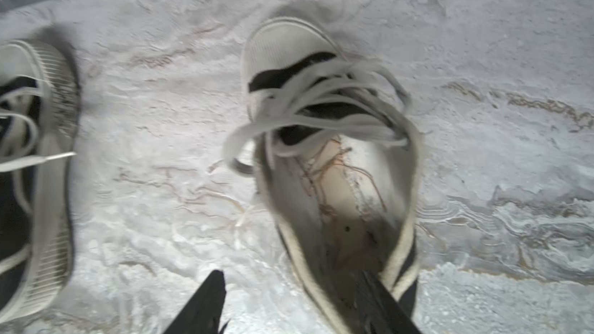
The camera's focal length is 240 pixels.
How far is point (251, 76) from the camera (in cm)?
19.9
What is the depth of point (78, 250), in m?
0.24
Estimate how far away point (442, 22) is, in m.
0.23
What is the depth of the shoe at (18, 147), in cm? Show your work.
True size ≈ 24.9 cm
Opposite edges: (18, 40), (18, 317)
Size in the image = 317 − 40 = 277 px
Depth = focal length × true size / size in the image = 240 × 24.9 / 277 = 21.6 cm
